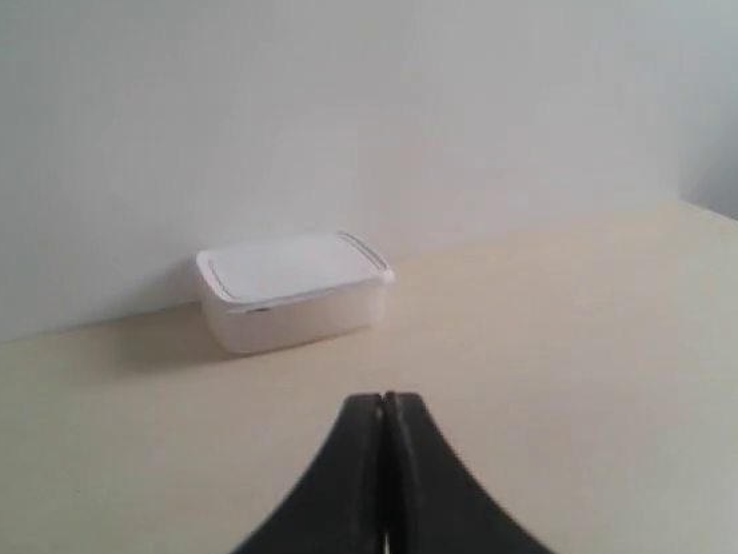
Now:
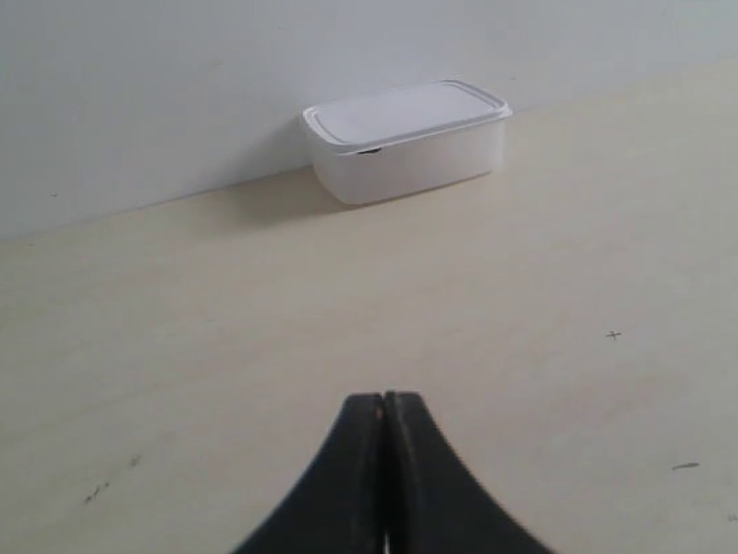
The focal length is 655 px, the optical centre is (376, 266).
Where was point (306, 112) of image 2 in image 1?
[199, 257]
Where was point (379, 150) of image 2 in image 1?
[270, 308]
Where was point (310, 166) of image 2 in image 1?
[199, 304]
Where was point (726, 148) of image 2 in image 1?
[575, 318]
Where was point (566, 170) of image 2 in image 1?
[440, 329]
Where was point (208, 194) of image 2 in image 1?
[89, 329]
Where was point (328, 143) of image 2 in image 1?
[220, 299]
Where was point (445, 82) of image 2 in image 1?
[335, 231]
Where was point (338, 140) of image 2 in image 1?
[230, 296]
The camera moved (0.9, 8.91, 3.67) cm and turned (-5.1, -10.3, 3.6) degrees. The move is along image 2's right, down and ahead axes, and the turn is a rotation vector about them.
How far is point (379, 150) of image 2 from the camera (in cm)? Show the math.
In image 1: (270, 308)
Lens distortion: small
Corrected for the turn = (270, 308) rotated by (5.1, 10.3, -3.6) degrees = (390, 252)
Shift in y = 252 - 150 = 102 px
Pixels from centre = 252 - 266 = -14 px
Depth = (focal length · move down - pixels from centre · move ahead) / shift = (655 · 8.91 - (-14) · 3.67) / 102 = (5836.05 - (-51.38)) / 102 = 5887.43 / 102 = 57.7 cm
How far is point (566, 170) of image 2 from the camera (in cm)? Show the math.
In image 1: (440, 329)
Lens distortion: small
Corrected for the turn = (440, 329) rotated by (5.1, 10.3, -3.6) degrees = (564, 264)
Shift in y = 264 - 170 = 94 px
Pixels from centre = 264 - 266 = -2 px
Depth = (focal length · move down - pixels from centre · move ahead) / shift = (655 · 8.91 - (-2) · 3.67) / 94 = (5836.05 - (-7.34)) / 94 = 5843.39 / 94 = 62.2 cm
